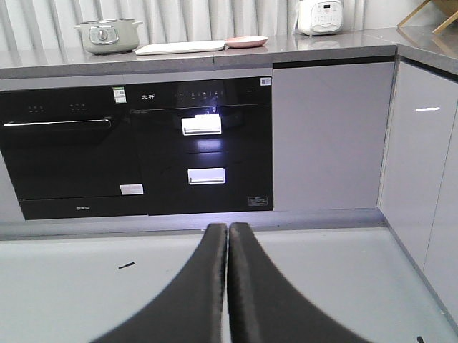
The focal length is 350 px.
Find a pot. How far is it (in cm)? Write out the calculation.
Position in the image: (111, 36)
Endpoints: (82, 38), (137, 34)
Size in the image = √((137 − 82)² + (38 − 34)²) = 55 px
True size ≈ 23.6 cm
Distance from the camera = focal length × true size / size in the image = 350 × 23.6 / 55 = 150.2 cm
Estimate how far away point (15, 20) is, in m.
1.93
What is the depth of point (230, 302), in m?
0.10
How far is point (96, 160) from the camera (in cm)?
155.5
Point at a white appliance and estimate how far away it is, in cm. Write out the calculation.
Position in the image: (320, 17)
Endpoints: (298, 17), (342, 17)
Size in the image = 342 − 298 = 44 px
True size ≈ 20.5 cm
Distance from the camera = focal length × true size / size in the image = 350 × 20.5 / 44 = 163.1 cm
